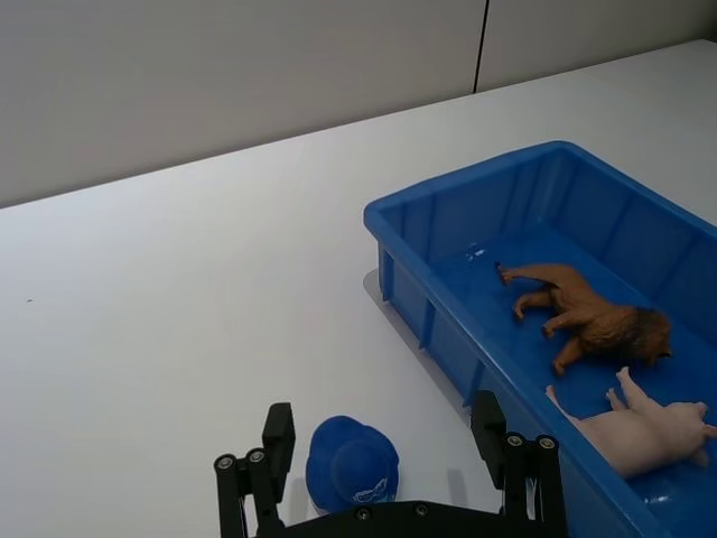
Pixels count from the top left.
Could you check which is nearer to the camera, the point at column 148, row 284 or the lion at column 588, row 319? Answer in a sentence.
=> Of the point at column 148, row 284 and the lion at column 588, row 319, the lower depth value goes to the lion at column 588, row 319.
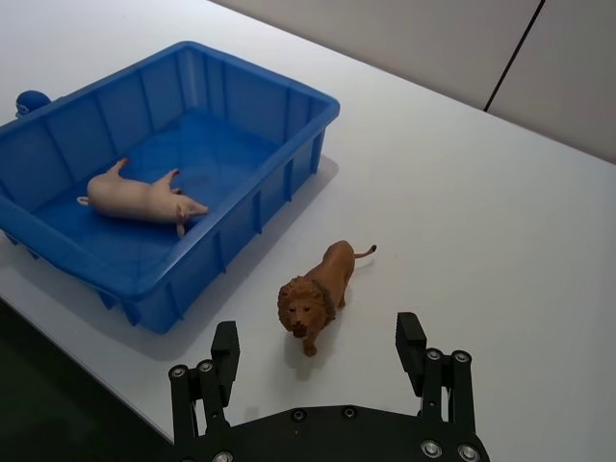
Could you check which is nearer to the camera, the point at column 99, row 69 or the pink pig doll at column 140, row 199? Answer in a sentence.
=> Of the point at column 99, row 69 and the pink pig doll at column 140, row 199, the lower depth value goes to the pink pig doll at column 140, row 199.
